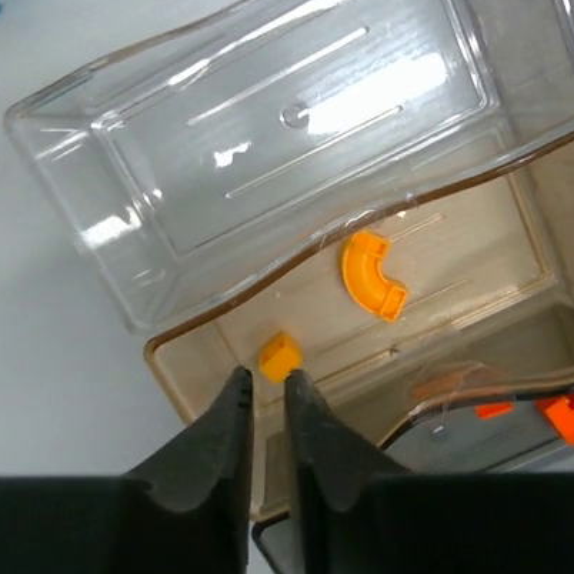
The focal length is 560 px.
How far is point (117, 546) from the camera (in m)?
0.04
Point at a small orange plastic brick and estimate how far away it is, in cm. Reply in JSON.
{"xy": [279, 356], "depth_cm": 23.6}
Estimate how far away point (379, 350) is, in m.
0.25
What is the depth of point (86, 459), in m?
0.27
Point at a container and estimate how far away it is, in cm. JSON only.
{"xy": [380, 77], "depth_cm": 22.0}
